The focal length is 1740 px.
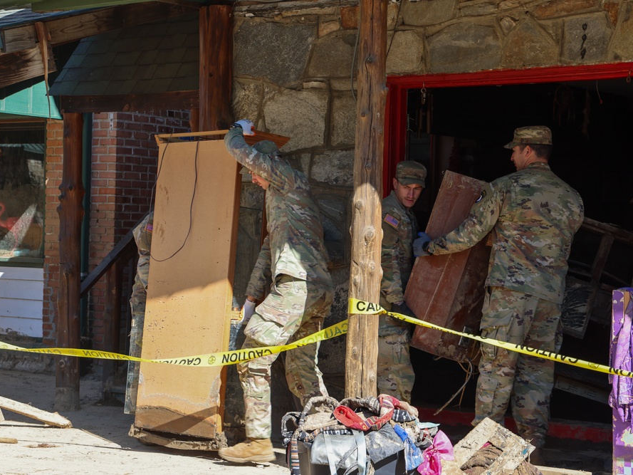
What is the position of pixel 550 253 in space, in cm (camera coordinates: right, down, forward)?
(157, 11, 1170)

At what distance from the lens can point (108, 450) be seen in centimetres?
1278

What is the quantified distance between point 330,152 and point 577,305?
7.61ft

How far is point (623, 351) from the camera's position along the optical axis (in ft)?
33.0

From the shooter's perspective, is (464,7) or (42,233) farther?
(42,233)

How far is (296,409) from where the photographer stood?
1338cm

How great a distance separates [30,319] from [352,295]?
9898 millimetres

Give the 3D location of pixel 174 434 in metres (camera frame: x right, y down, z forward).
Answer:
(-1.03, 1.42, 12.63)

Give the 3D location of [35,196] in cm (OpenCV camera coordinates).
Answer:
(-326, -48, 2021)

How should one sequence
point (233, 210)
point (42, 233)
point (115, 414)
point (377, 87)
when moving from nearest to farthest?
point (377, 87), point (233, 210), point (115, 414), point (42, 233)

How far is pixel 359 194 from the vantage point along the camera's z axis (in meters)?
10.7

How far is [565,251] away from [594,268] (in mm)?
2168

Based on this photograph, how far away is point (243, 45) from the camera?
46.9 ft

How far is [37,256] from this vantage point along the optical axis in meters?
20.0

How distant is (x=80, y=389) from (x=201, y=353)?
5.27m

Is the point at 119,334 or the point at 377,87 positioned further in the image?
the point at 119,334

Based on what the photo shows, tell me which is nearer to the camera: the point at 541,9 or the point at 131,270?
the point at 541,9

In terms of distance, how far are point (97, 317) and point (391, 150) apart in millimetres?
6679

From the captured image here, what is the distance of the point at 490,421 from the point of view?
425 inches

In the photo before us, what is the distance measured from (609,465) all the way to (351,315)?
2389 mm

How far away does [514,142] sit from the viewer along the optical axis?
12.3 m

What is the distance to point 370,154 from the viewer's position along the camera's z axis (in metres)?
10.6

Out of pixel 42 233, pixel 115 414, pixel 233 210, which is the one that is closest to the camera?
pixel 233 210
